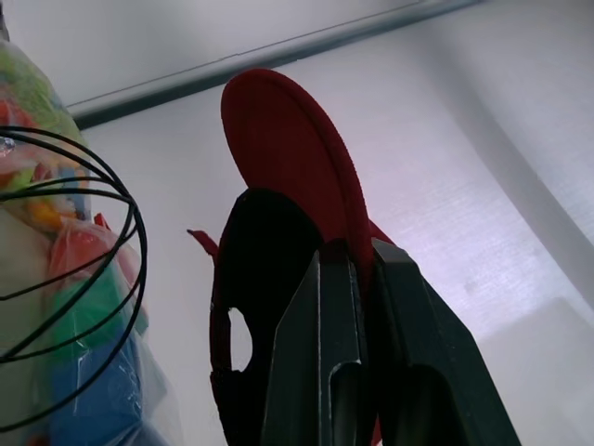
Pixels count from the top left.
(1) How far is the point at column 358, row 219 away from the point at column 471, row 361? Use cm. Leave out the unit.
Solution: 3.3
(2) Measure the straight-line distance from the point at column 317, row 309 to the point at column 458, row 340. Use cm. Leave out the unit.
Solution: 2.5
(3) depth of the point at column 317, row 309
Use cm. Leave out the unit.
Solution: 6.7
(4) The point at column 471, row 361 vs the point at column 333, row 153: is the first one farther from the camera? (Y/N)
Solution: N
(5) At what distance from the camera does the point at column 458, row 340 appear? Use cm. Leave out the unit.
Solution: 6.3
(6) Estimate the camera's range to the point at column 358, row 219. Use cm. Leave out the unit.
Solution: 7.7
